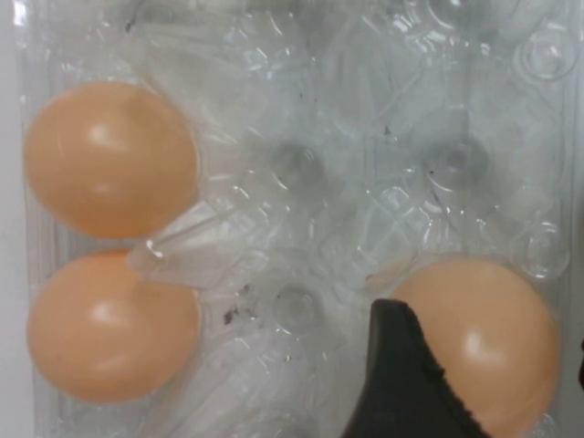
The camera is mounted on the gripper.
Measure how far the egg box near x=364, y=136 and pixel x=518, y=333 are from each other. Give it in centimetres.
7.0cm
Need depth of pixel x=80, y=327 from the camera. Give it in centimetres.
15.4cm
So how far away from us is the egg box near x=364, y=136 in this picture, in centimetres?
16.3cm
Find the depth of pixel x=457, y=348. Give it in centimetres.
12.1cm
